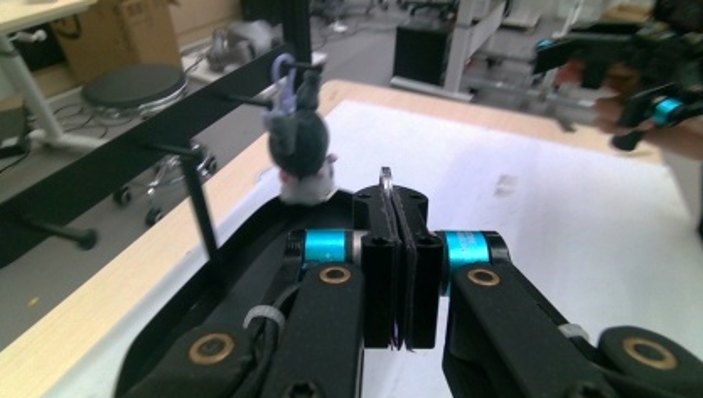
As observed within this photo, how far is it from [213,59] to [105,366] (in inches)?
92.11

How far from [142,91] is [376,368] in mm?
1152

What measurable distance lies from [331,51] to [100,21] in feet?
4.726

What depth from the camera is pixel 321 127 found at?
0.339 meters

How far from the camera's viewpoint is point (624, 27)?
1.071ft

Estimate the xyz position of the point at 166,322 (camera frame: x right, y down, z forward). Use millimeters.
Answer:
(-152, 102, 298)

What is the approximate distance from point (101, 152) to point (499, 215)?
39.4 centimetres

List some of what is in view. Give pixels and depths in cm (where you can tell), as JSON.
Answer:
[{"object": "grey plush keychain", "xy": [299, 140], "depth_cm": 32.4}, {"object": "silver carabiner", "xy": [385, 177]}]

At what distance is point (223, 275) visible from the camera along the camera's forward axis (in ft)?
1.108

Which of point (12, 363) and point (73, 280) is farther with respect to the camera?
point (73, 280)

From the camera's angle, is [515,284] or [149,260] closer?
[515,284]

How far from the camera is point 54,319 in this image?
1.127ft

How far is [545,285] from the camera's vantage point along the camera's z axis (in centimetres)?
35.5

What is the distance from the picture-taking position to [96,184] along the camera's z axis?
0.603 ft

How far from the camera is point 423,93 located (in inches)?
83.98

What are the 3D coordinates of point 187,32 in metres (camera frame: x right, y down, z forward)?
(-1.183, -1.202, 2.629)

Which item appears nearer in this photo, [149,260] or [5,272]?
[149,260]

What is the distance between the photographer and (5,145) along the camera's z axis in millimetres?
1599
